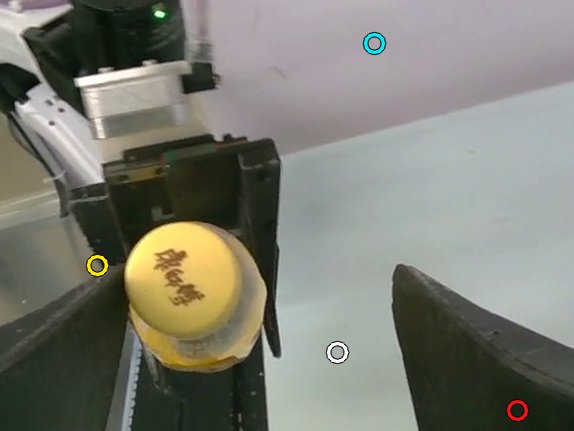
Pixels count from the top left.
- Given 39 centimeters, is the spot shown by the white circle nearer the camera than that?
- no
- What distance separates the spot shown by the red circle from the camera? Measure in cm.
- 7.7 centimeters
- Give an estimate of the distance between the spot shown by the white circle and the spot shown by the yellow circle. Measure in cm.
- 40.3 centimeters
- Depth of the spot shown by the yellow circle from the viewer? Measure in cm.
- 78.1 centimeters
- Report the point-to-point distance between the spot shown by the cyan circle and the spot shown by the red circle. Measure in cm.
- 79.6 centimeters
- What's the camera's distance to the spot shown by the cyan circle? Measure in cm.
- 81.0 centimeters
